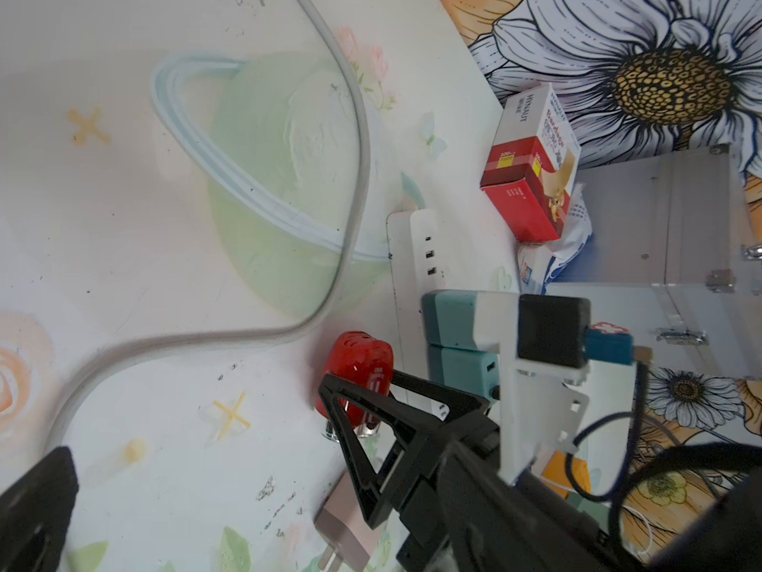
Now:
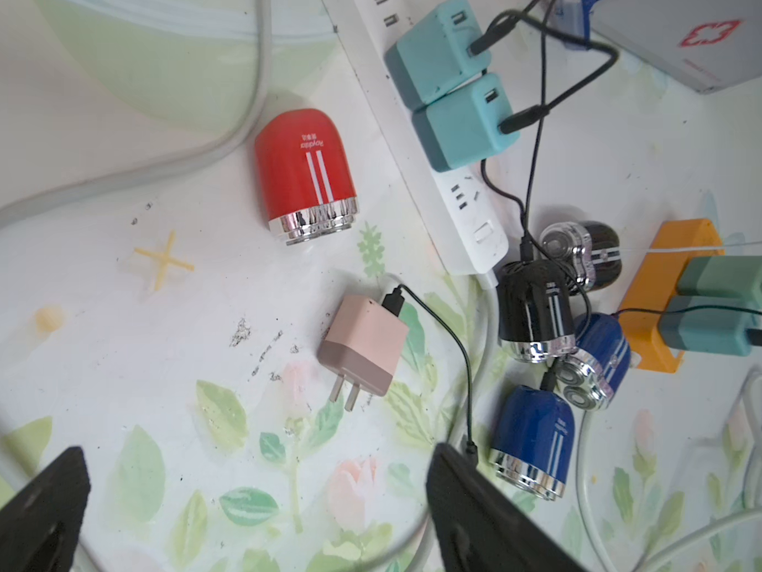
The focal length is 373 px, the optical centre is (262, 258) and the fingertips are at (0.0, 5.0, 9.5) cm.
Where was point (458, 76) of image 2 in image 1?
[472, 343]
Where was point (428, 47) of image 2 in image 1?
[459, 315]
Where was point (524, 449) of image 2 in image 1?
out of view
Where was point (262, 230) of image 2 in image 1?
[305, 404]
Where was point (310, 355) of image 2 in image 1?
[309, 518]
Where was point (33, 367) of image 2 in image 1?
[109, 492]
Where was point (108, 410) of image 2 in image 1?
[151, 543]
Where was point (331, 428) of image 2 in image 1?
out of view
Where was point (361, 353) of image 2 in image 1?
[354, 534]
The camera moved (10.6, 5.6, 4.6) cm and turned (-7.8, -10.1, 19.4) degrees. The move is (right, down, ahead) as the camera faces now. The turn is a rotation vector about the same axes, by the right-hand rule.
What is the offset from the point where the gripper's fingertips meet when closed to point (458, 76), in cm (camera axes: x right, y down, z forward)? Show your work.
Match in image 1: (472, 343)
Lens distortion: small, but non-square pixels can throw off triangulation
Depth by eye ≈ 20.8 cm
Right of the camera ≈ 11.0 cm
Down from the camera ≈ -9.5 cm
From the fingertips = (right, down, depth) − fingertips = (11.0, -9.5, 20.8) − (0.0, 5.0, 9.5) = (11.0, -14.5, 11.3) cm
Between the fingers? no
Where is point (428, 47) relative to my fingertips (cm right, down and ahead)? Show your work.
Match in image 1: (459, 315)
Lens distortion: small, but non-square pixels can throw off triangulation
Depth by eye ≈ 21.3 cm
Right of the camera ≈ 9.6 cm
Down from the camera ≈ -11.3 cm
From the fingertips = (right, down, depth) − fingertips = (9.6, -11.3, 21.3) − (0.0, 5.0, 9.5) = (9.6, -16.3, 11.8) cm
Between the fingers? no
